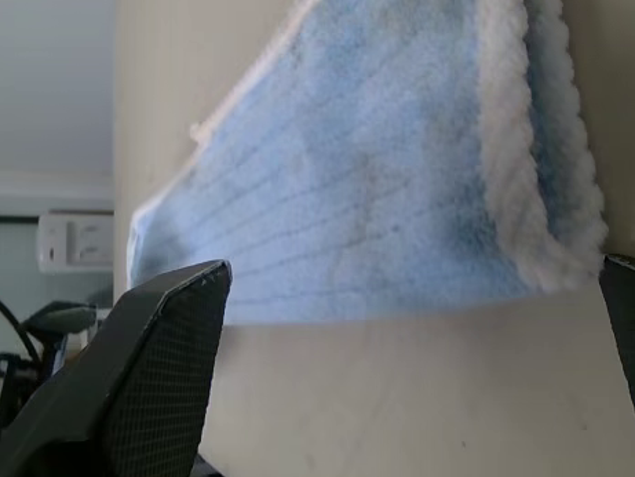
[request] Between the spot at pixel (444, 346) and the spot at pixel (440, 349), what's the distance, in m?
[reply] 0.002 metres.
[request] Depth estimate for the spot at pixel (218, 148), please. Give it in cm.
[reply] 24.0 centimetres.
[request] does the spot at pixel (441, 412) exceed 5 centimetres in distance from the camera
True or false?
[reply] True.
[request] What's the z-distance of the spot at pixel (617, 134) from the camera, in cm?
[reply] 8.6 centimetres.
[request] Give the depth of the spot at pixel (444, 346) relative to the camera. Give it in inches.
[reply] 5.1 inches.
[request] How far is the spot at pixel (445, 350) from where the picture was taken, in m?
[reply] 0.128 metres.
